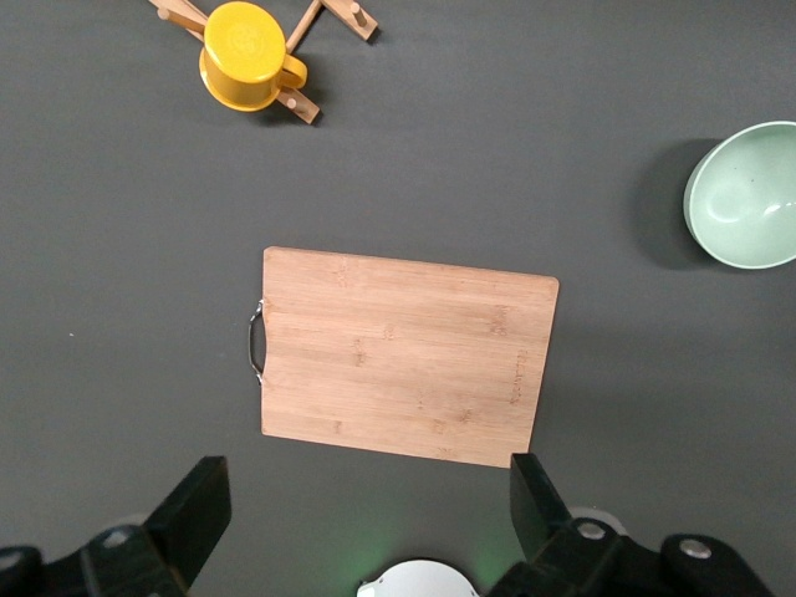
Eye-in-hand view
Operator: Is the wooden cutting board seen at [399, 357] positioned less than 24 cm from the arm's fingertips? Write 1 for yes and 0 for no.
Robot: 0
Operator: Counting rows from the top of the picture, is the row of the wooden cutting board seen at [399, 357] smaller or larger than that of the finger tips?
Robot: smaller
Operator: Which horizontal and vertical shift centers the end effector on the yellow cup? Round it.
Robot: left: 12 cm, up: 24 cm
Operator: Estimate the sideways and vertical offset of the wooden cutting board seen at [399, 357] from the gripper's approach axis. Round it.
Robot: right: 1 cm, down: 4 cm
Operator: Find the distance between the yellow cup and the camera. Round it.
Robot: 41 cm
